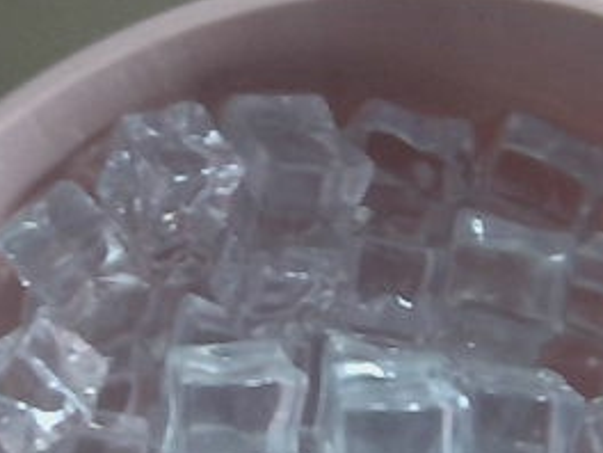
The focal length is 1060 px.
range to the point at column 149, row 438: 194mm.
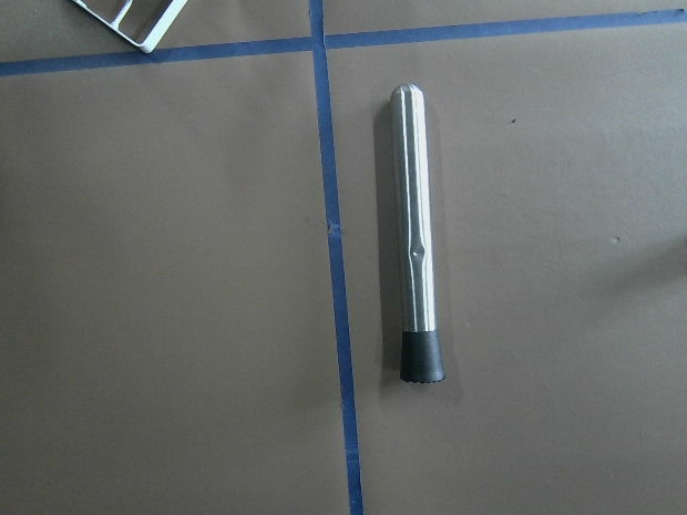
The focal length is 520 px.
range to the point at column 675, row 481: 381mm.
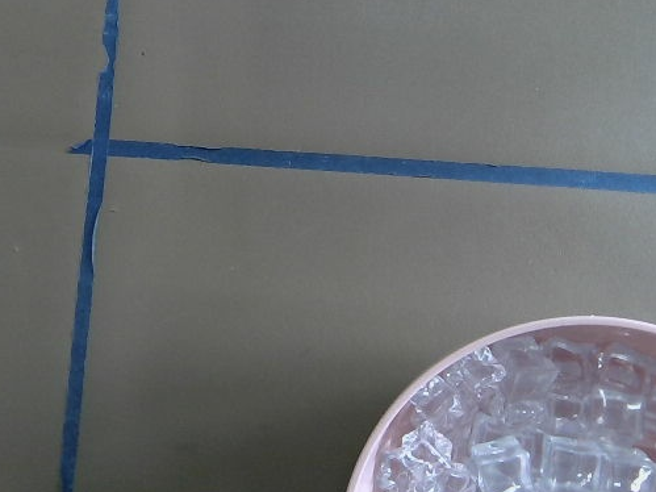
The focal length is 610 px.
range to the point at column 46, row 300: 363mm.
